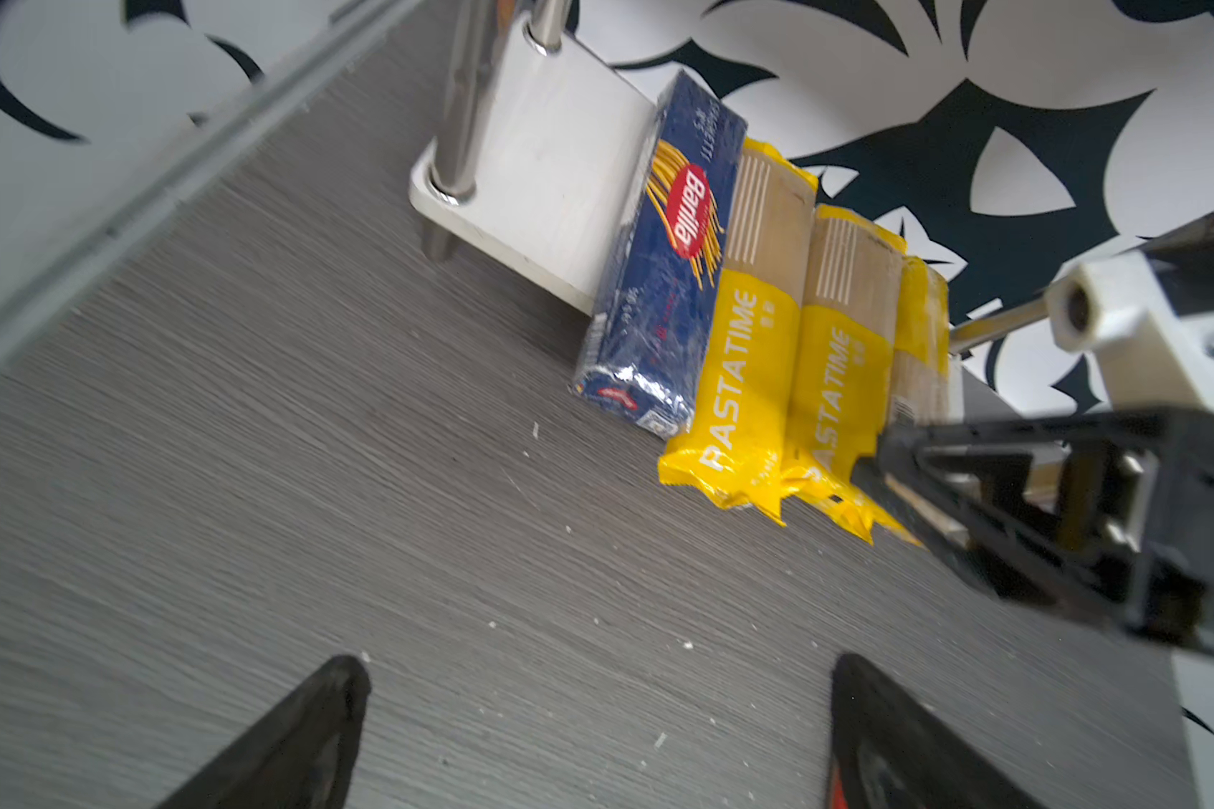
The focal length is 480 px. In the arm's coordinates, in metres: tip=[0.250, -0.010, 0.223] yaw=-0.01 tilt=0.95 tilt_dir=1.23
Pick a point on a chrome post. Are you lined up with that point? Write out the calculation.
Chrome post: pixel (463, 112)
Where the gripper would land if lowered vertically: (429, 657)
Error right in the picture: about -0.031 m, after correcting for the viewing angle (in raw pixels, the point is right of the landing spot)
Error up in the picture: about 0.234 m
Picture right, in the arm's axes = (cos(yaw), sin(yaw)) = (cos(-0.01), sin(-0.01)) = (1.000, -0.010)
Picture up, in the arm's axes = (-sin(yaw), cos(yaw)) = (0.010, 1.000)
Move = error right * picture right + error up * picture up = -0.031 * (1.000, -0.010) + 0.234 * (0.010, 1.000) = (-0.029, 0.234) m
Target = tip + move = (0.250, -0.010) + (-0.029, 0.234) = (0.221, 0.224) m
Distance to move = sqrt((-0.029)^2 + 0.234^2) = 0.236 m
Lined up (within 0.02 m)? 0.236 >= 0.02, so no
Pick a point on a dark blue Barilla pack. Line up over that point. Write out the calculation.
Dark blue Barilla pack: pixel (668, 260)
Where the gripper would land if lowered vertically: (429, 657)
Error right in the picture: about 0.100 m
Error up in the picture: about 0.206 m
Picture right, in the arm's axes = (cos(yaw), sin(yaw)) = (cos(-0.01), sin(-0.01)) = (1.000, -0.010)
Picture up, in the arm's axes = (-sin(yaw), cos(yaw)) = (0.010, 1.000)
Move = error right * picture right + error up * picture up = 0.100 * (1.000, -0.010) + 0.206 * (0.010, 1.000) = (0.102, 0.205) m
Target = tip + move = (0.250, -0.010) + (0.102, 0.205) = (0.352, 0.195) m
Distance to move = sqrt(0.102^2 + 0.205^2) = 0.229 m
Lined up before moving (within 0.02 m)? 0.229 >= 0.02, so no
